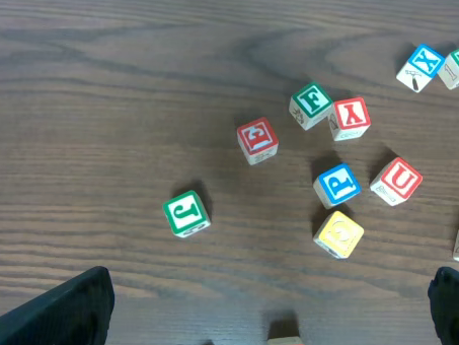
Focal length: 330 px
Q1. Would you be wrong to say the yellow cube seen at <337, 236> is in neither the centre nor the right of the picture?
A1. yes

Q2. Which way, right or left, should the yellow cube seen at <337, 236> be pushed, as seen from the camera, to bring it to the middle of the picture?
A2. left

